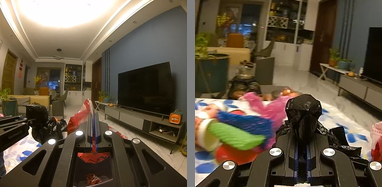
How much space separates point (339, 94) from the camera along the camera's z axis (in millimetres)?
2440

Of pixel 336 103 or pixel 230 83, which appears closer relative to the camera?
pixel 230 83

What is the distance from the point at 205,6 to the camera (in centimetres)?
375.8

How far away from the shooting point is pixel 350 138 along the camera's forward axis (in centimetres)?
34.2

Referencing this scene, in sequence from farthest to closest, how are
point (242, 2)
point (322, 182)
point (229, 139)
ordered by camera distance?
point (242, 2) → point (229, 139) → point (322, 182)

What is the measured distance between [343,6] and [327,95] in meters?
2.065

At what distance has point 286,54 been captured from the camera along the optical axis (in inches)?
191.05

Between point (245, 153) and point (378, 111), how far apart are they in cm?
212.8

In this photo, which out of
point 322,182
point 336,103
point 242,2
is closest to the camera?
point 322,182

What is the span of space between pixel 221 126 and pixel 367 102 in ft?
6.188

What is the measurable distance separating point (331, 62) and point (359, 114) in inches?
52.29

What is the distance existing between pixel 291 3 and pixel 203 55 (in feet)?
15.659

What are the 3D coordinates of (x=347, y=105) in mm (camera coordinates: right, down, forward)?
(853, 179, 2039)

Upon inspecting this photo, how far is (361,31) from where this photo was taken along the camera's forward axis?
7.581 feet

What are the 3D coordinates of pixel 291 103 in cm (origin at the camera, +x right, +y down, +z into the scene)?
(0.2, 0.6, 9.4)

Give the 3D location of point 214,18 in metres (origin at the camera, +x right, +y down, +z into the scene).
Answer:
(-2.491, -2.392, 4.037)

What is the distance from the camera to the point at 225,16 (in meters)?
2.998

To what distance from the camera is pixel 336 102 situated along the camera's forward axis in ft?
7.042

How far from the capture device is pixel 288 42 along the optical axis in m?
4.785

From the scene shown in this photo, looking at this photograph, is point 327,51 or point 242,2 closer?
point 327,51

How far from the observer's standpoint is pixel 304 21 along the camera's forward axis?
13.629ft

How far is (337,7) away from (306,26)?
1.312m

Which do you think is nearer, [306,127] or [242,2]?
[306,127]
